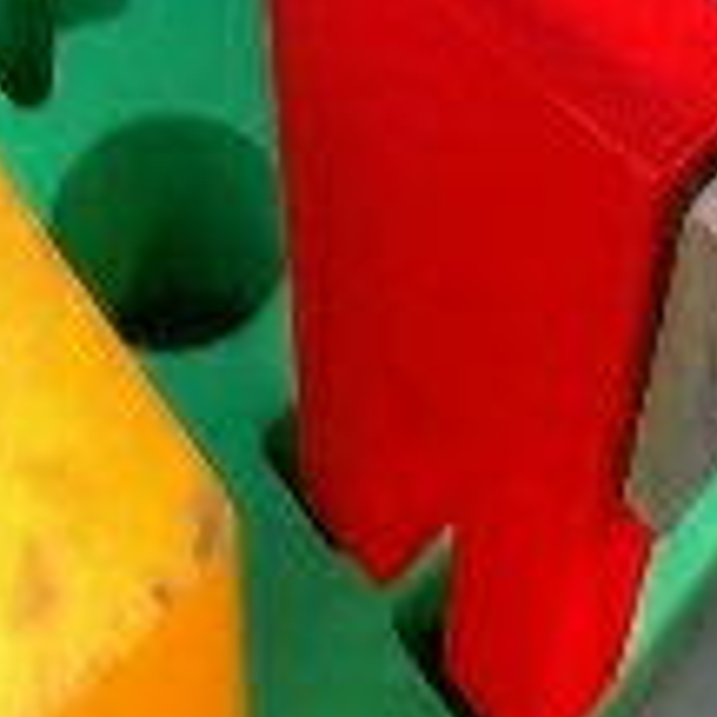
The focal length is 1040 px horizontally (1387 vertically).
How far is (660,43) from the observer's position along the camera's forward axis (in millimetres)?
111

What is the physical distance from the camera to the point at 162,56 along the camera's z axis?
0.26 metres

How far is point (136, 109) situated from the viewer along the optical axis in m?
0.25

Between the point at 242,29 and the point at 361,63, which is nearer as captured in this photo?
the point at 361,63

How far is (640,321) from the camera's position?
0.11 meters

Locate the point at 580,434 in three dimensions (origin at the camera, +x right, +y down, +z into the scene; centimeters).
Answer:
(2.7, 0.7, 12.6)

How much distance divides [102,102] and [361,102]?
13.0 cm

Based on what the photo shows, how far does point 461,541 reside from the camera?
160 mm

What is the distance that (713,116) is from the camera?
0.10m

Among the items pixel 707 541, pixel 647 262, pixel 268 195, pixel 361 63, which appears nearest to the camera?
pixel 647 262

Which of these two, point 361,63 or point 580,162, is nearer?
point 580,162

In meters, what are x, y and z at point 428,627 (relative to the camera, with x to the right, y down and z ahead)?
(0.014, 0.040, 0.204)

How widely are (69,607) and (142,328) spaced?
0.676 feet

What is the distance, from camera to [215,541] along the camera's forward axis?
83 mm

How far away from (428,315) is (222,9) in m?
0.14

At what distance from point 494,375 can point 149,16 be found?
0.16 meters

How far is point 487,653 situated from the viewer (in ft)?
0.55

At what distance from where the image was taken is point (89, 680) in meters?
0.08

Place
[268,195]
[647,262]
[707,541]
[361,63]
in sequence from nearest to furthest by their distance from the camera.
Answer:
1. [647,262]
2. [361,63]
3. [707,541]
4. [268,195]

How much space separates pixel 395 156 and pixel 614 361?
35 mm

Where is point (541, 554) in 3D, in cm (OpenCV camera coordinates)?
(2.6, 2.1, 14.4)

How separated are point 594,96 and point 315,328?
0.07 m
